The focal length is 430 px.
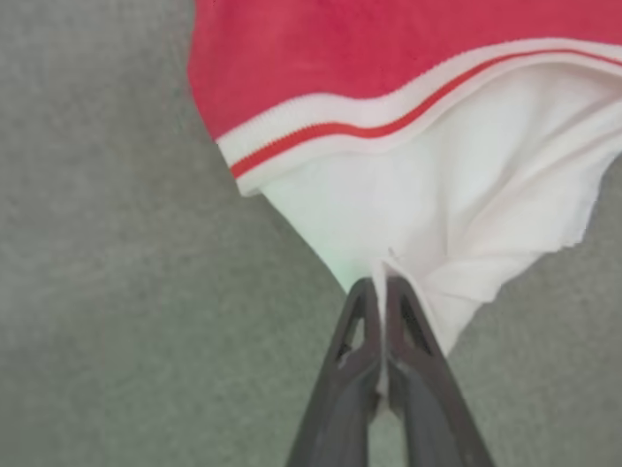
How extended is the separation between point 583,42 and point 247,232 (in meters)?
0.140

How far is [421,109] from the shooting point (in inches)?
5.58

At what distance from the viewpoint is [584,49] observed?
0.143 m

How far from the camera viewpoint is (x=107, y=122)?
0.530ft

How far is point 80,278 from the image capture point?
15.7 cm

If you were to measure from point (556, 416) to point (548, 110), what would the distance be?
0.113 meters

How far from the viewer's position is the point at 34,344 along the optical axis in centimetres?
15.6

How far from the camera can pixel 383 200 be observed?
0.136m

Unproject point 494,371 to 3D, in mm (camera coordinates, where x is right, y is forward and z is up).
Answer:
(65, 149, -50)

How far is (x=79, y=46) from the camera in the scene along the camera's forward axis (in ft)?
0.547

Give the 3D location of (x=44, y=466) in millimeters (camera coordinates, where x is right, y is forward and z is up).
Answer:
(-85, 153, -75)

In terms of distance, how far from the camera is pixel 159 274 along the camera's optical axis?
0.154m

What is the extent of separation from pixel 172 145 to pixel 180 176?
0.038ft

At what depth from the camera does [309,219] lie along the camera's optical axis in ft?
0.453

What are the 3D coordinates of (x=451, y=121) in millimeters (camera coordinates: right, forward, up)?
(47, 141, 38)

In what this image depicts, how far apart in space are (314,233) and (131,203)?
6.5 centimetres

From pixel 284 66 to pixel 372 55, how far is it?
0.100ft

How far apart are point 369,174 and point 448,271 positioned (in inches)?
1.58
